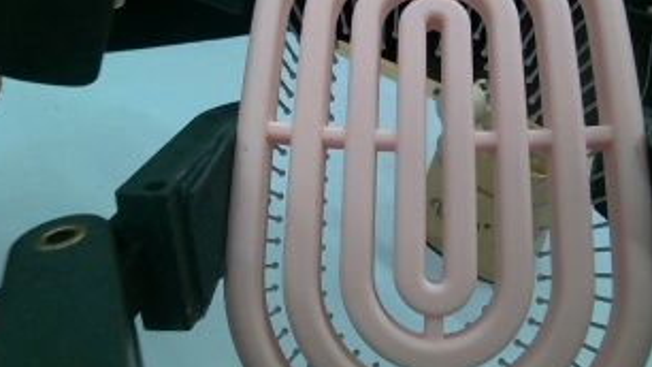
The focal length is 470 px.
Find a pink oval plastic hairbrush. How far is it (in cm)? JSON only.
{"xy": [542, 18], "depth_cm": 7.9}
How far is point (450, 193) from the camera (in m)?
0.07
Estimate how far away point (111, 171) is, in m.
0.30
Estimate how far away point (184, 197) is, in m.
0.06
